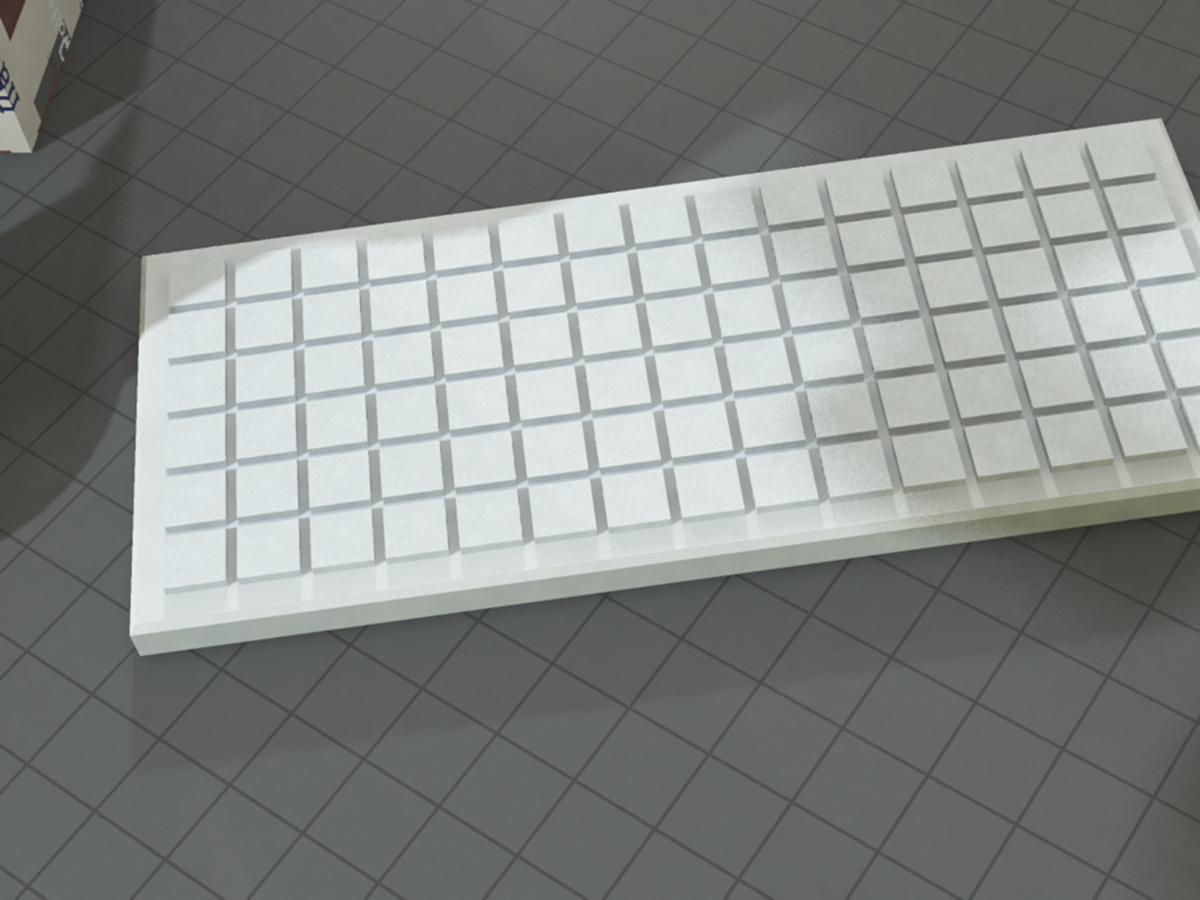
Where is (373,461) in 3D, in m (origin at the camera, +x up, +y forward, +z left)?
(-0.003, 0.525, 0.060)

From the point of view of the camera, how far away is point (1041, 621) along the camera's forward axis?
49.7 cm

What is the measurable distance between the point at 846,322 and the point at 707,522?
7.4 cm

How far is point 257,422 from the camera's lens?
53.2 centimetres

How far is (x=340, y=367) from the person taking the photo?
1.774ft

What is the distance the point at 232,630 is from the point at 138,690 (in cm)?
2.9

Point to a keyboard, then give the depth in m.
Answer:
(665, 385), 0.529 m

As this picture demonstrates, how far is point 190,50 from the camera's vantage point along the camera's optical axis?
25.48 inches

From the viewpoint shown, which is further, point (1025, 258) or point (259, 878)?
point (1025, 258)

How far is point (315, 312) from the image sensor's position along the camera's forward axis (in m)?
0.553

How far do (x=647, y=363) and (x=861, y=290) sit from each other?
0.063 metres

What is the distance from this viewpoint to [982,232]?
55.3 centimetres

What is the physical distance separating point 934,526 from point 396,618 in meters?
0.139

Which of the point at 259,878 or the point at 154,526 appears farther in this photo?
the point at 154,526

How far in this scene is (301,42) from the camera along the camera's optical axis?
0.645 metres

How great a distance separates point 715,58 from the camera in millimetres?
627

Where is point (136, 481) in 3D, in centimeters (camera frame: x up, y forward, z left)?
(-0.8, 52.8, 12.4)
